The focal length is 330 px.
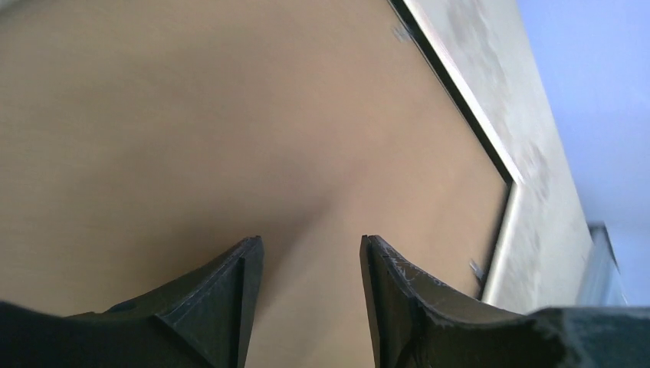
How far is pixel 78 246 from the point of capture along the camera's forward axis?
119 mm

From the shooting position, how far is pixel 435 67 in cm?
26.6

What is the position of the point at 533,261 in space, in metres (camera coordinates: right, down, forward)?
(0.230, 0.084, 0.368)

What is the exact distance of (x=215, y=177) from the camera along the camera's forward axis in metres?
0.15

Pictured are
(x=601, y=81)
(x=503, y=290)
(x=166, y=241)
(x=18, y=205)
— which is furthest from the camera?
(x=601, y=81)

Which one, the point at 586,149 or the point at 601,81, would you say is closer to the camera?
the point at 601,81

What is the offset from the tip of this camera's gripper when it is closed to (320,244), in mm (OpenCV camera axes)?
(3, 7, 36)

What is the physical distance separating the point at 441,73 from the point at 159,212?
23.6cm

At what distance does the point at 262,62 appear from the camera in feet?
0.57

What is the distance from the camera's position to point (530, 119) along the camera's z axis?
0.40 metres

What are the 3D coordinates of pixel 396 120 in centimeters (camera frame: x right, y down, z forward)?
(4.6, -4.6, 22.7)

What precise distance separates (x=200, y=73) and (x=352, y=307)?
15.2 cm

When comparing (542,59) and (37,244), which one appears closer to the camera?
(37,244)

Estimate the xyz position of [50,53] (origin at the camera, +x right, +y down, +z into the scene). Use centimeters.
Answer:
(-10.2, -4.9, 11.9)

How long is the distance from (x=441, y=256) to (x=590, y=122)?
0.38 metres

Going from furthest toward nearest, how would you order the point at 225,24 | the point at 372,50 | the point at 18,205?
the point at 372,50, the point at 225,24, the point at 18,205

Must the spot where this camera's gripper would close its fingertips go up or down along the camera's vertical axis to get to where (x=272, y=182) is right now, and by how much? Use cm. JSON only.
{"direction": "up", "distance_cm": 2.7}

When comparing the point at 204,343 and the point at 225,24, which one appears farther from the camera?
the point at 225,24

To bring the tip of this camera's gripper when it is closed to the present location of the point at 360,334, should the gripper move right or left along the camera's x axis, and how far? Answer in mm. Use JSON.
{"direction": "right", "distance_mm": 26}

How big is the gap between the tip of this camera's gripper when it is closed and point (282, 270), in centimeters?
3.2

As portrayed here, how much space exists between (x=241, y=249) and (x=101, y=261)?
5.4 cm

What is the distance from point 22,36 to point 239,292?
0.12 meters

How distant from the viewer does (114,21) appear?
0.433 ft

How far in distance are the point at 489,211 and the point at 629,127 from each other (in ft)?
0.99

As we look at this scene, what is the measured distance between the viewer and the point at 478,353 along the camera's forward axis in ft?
0.15

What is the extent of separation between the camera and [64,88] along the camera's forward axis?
120 millimetres

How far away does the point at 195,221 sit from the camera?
5.70 inches
